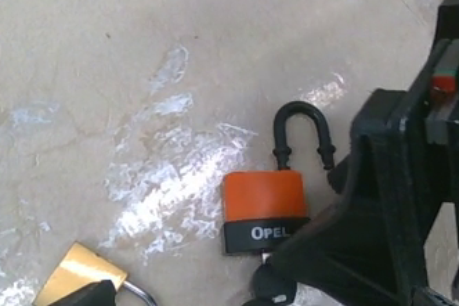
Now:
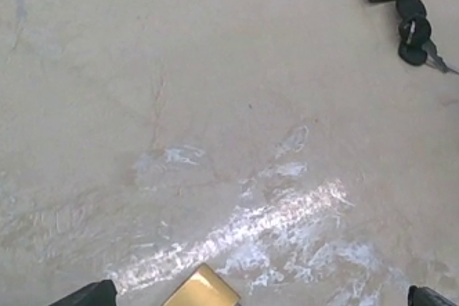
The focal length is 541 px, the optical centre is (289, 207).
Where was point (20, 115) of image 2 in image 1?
out of view
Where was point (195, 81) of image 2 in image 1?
[31, 16]
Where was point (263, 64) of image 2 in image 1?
out of view
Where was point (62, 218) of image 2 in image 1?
out of view
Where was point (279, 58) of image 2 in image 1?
out of view
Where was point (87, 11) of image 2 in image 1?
out of view
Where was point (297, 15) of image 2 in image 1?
out of view
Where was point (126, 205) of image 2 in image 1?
out of view
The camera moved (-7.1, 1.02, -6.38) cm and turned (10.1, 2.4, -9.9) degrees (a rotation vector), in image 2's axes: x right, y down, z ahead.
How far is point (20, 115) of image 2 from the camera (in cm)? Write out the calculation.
Same point in image 1: out of view, so can't triangulate
Depth ~ 31.7 cm
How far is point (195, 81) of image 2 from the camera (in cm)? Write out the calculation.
Same point in image 1: (31, 16)
Lens distortion: small
Without the rotation = (31, 16) rotated by (-10.1, -2.4, 9.9) degrees = (45, 74)
Disparity in x = 45 - 195 = -150 px
Pixels from centre = 45 - 289 = -244 px
Depth = (focal length * move right - pixels from centre * move ahead) / disparity = (541 * (-7.1) - (-244) * (-6.38)) / (-150) = (-3841.1 - 1556.72) / (-150) = -5397.82 / (-150) = 36.0 cm
